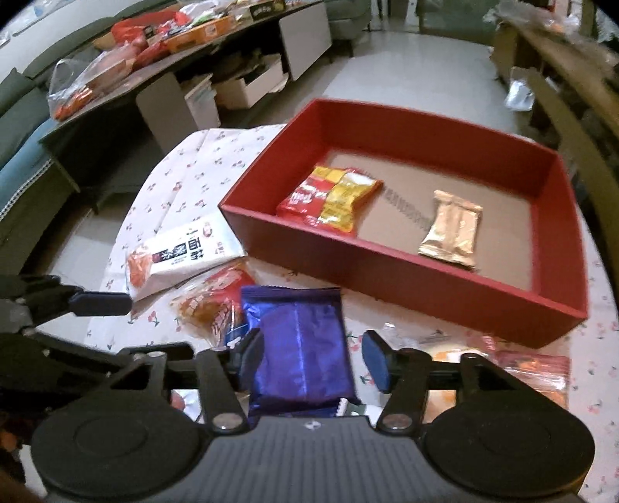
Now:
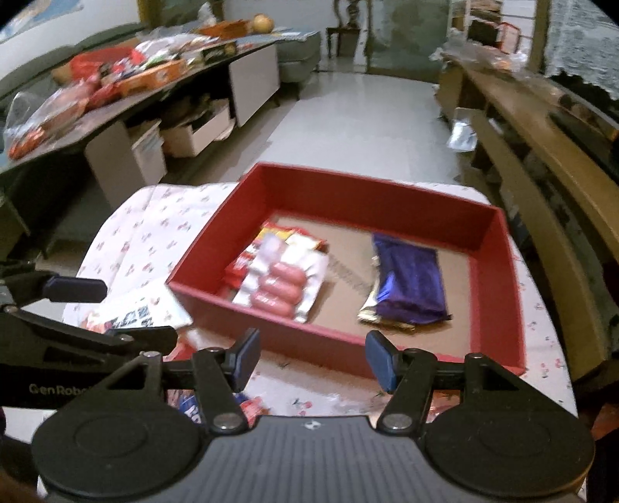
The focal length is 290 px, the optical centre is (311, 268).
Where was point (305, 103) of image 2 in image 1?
[359, 61]
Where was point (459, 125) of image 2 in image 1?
[516, 84]
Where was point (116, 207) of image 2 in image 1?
[168, 151]
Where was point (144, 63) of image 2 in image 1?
[190, 23]
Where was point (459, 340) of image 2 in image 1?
[519, 284]
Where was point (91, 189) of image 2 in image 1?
[143, 143]
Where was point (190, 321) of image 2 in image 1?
[243, 253]
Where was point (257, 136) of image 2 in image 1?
[311, 92]
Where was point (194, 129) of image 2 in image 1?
[246, 81]
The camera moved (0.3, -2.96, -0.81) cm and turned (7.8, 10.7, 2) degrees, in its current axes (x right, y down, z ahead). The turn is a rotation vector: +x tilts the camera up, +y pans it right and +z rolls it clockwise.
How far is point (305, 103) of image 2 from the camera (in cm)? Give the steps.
In image 1: (359, 61)
Lens distortion: too large to triangulate
Depth by eye ≈ 146.2 cm
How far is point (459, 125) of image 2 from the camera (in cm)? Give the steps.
In image 1: (516, 84)
Lens distortion: too large to triangulate
Depth by eye ≈ 81.7 cm
